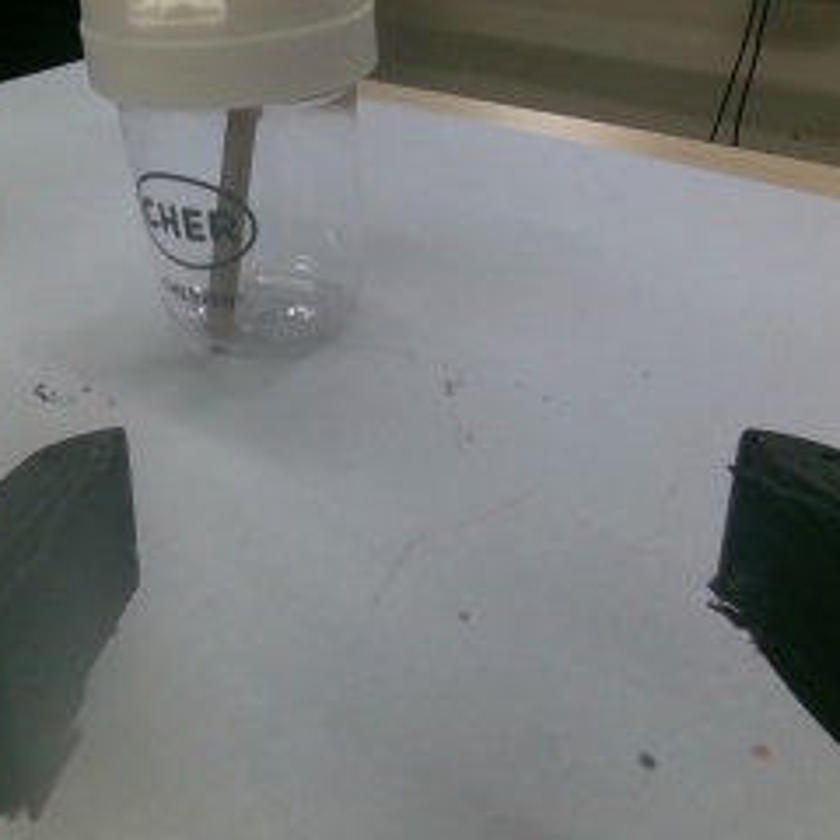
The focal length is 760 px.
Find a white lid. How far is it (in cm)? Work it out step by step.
Location: (183, 54)
Endpoints: (85, 54), (376, 54)
Apparent size = 376 − 85 = 291 px
Physical size ≈ 7.8 cm
Distance from the camera = focal length × physical size / apparent size = 760 × 7.8 / 291 = 20.4 cm
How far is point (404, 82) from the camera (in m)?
1.64
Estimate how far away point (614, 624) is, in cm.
17.0
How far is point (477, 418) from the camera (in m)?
0.23
